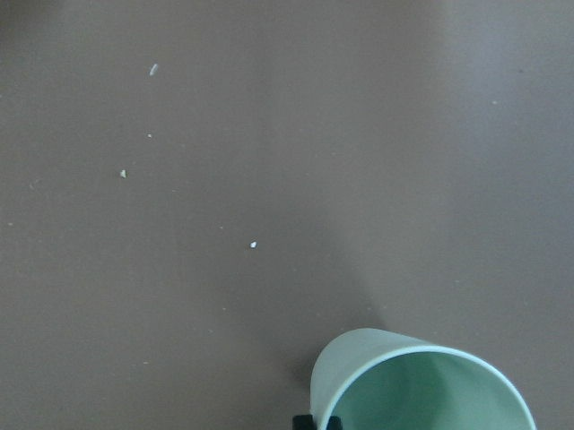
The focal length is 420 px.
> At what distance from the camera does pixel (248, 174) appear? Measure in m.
0.232 m
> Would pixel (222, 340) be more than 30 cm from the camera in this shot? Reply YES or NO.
NO
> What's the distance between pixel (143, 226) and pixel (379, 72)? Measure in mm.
157 mm
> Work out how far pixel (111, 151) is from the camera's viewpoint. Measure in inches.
9.1 in
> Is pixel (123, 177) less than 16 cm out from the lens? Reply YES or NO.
NO
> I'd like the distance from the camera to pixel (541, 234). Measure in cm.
23.3 cm
